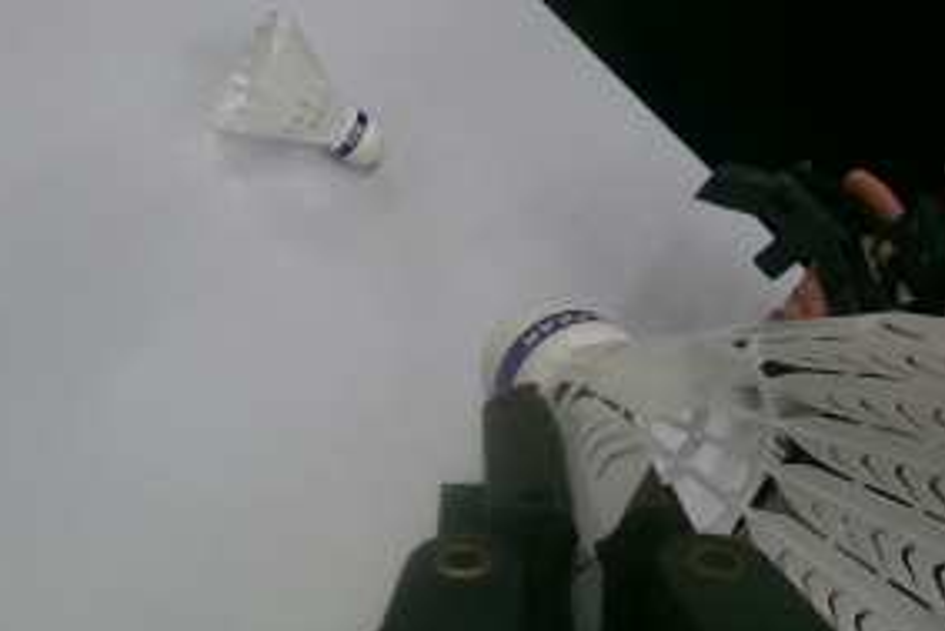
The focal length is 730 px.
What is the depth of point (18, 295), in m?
0.28
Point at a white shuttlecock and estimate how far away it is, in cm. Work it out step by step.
Pixel: (282, 105)
Edge pixels: (240, 64), (375, 128)
Span in the image = √((375 − 240)² + (128 − 64)²) = 149 px
Real span ≈ 7.5 cm
Distance = focal length × real span / span in the image = 730 × 7.5 / 149 = 36.7 cm
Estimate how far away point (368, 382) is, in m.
0.34
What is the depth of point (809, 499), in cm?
15.7
